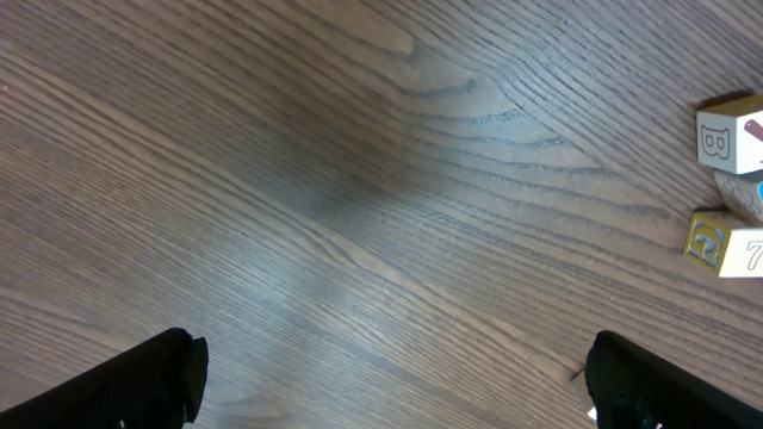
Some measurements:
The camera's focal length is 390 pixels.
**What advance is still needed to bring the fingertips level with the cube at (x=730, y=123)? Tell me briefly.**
Still 4.9 inches.

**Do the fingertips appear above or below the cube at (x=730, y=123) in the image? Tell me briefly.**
The fingertips appear below the cube at (x=730, y=123) in the image.

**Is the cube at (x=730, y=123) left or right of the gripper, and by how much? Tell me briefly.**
Roughly 6.9 inches to the right for the cube at (x=730, y=123).

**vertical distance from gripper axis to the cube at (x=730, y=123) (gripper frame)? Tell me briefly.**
1.2 inches up relative to the gripper axis.

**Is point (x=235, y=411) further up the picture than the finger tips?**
No.

